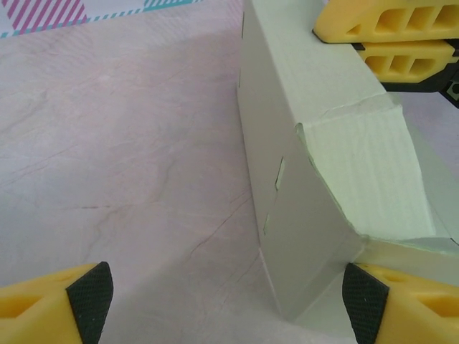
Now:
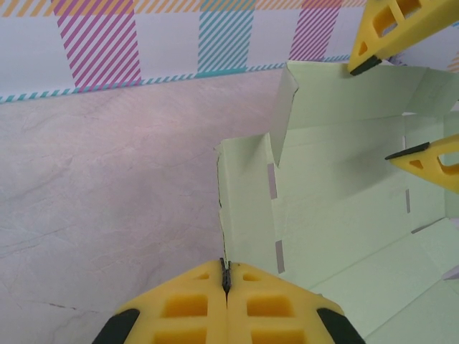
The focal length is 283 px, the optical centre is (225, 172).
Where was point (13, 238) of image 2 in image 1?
[16, 165]
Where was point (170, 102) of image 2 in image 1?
[128, 33]
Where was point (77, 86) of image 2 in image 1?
[16, 28]
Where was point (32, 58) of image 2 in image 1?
out of view
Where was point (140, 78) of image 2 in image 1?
[85, 16]
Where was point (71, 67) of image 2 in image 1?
[4, 6]
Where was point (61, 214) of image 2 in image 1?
[58, 139]
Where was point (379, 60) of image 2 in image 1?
moved
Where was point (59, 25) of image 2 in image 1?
out of view
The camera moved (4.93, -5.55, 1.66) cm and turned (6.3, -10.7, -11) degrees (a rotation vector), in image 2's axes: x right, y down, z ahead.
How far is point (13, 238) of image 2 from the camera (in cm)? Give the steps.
In image 1: (16, 165)
Lens distortion: small
Without the rotation = (16, 165) rotated by (-6.3, 10.7, 11) degrees = (90, 164)
Parallax in x = 90 - 13 = 77 px
Pixels from centre = 90 - 225 = -135 px
Depth = (focal length * move right - pixels from centre * move ahead) / parallax = (283 * 4.93 - (-135) * 1.66) / 77 = (1395.19 - (-224.1)) / 77 = 1619.29 / 77 = 21.0 cm
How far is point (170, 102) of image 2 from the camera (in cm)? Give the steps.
In image 1: (128, 33)
Lens distortion: small
Without the rotation = (128, 33) rotated by (-6.3, 10.7, 11) degrees = (210, 64)
Parallax in x = 210 - 170 = 40 px
Pixels from centre = 210 - 225 = -15 px
Depth = (focal length * move right - pixels from centre * move ahead) / parallax = (283 * 4.93 - (-15) * 1.66) / 40 = (1395.19 - (-24.9)) / 40 = 1420.09 / 40 = 35.5 cm
